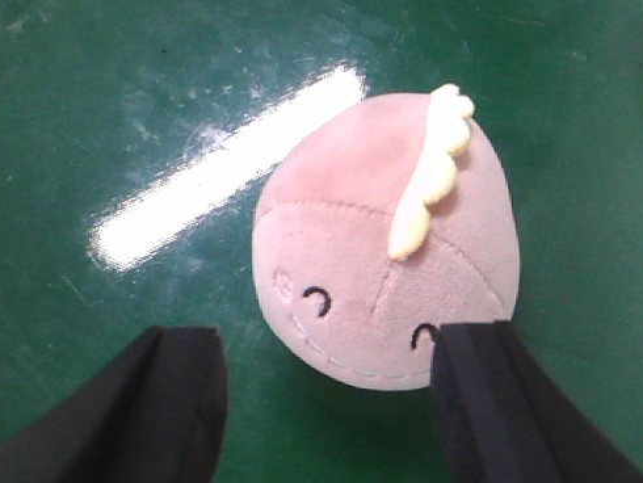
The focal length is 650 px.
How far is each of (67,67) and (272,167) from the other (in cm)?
10.1

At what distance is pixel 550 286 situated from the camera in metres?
0.239

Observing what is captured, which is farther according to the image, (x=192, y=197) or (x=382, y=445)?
(x=192, y=197)

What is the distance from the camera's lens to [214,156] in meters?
0.260

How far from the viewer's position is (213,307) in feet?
0.783

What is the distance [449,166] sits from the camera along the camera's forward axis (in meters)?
0.168

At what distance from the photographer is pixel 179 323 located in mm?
236

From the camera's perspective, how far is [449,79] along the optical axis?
271mm

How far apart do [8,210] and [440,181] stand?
0.573ft

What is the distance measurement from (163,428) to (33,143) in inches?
8.24

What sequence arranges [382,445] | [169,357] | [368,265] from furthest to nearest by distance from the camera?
1. [382,445]
2. [368,265]
3. [169,357]

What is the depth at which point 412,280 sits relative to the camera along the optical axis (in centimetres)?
16.6

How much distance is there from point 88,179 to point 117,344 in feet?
0.223

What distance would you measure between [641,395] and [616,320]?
0.026 m

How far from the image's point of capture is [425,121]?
0.180m

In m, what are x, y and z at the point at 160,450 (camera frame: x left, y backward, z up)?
(0.020, -0.085, -0.027)

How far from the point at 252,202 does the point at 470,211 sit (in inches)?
4.13

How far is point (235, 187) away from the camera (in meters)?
0.256

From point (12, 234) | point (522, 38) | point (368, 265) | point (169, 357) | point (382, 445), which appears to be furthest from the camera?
point (522, 38)

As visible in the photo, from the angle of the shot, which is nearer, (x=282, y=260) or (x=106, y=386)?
(x=106, y=386)

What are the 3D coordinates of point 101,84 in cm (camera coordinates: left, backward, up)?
(9.3, -27.3, 6.6)

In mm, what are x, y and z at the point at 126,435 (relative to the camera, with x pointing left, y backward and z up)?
(26, -88, -25)

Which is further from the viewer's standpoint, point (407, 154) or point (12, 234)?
point (12, 234)
